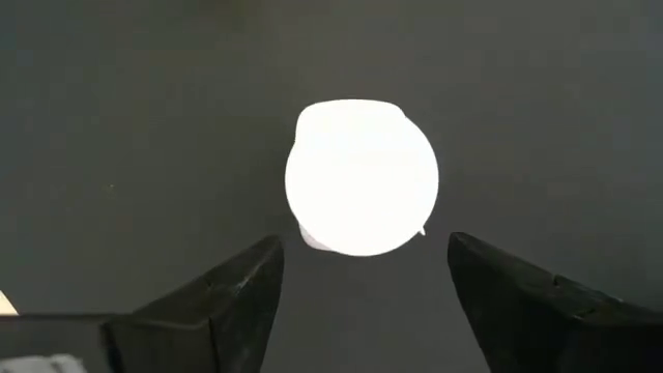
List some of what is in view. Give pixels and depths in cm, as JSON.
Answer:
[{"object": "upright all-white medicine bottle", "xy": [362, 177], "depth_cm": 8.7}]

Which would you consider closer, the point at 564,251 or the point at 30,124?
the point at 30,124

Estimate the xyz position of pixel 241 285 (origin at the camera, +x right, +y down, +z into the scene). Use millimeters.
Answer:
(-19, 20, 70)

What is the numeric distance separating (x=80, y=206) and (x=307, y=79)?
0.127 meters

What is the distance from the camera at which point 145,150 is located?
0.532 ft

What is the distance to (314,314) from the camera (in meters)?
0.173

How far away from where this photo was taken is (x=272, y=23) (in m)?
0.162

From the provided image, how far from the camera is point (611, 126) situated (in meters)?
0.176

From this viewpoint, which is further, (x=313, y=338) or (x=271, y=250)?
(x=313, y=338)

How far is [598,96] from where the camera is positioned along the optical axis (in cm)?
17.5

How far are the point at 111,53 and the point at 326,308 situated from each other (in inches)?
6.41

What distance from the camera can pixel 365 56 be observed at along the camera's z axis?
166 millimetres

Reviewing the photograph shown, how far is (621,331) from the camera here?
49mm

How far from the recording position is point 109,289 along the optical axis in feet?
0.545

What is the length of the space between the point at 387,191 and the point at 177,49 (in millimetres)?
132

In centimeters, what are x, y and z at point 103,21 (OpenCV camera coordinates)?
(-10.8, -7.9, 15.6)

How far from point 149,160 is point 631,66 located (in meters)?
0.251
